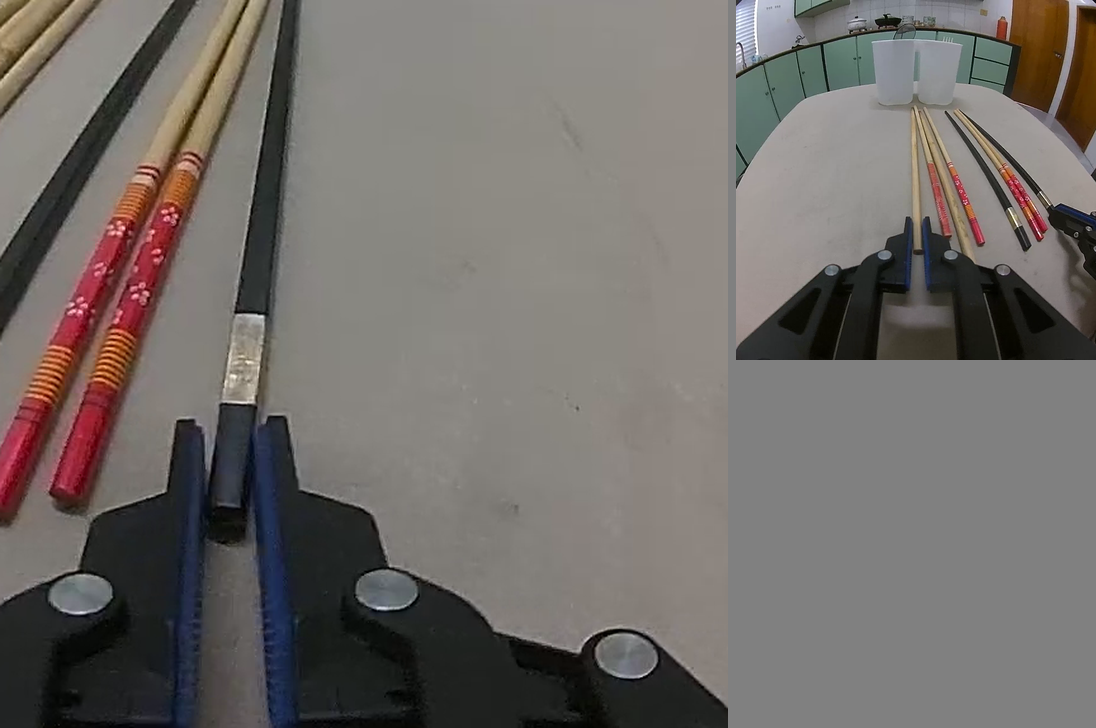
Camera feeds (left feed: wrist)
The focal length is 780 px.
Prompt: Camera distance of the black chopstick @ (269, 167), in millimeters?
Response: about 167 mm

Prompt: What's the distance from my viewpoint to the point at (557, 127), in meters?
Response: about 0.18 m

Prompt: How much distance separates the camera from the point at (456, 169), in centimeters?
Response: about 17 cm

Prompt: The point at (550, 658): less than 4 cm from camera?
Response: no

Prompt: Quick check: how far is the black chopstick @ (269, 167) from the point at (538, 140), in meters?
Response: about 0.07 m

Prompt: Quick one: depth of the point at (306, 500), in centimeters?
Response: about 10 cm

